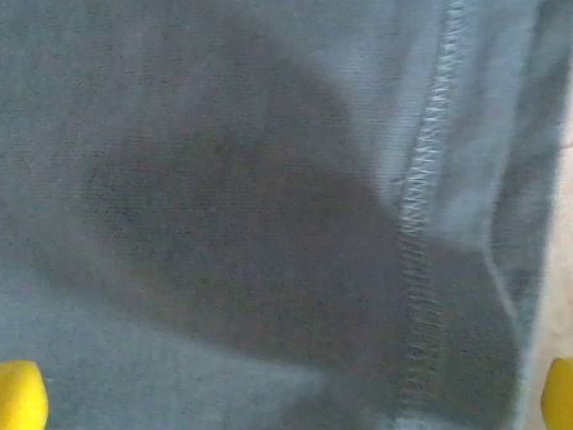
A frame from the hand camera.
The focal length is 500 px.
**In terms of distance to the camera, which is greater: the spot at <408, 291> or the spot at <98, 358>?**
The spot at <98, 358>

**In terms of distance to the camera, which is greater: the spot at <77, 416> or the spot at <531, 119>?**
The spot at <77, 416>

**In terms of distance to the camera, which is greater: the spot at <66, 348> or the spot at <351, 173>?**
The spot at <66, 348>

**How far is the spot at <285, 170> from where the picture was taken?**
0.118 m

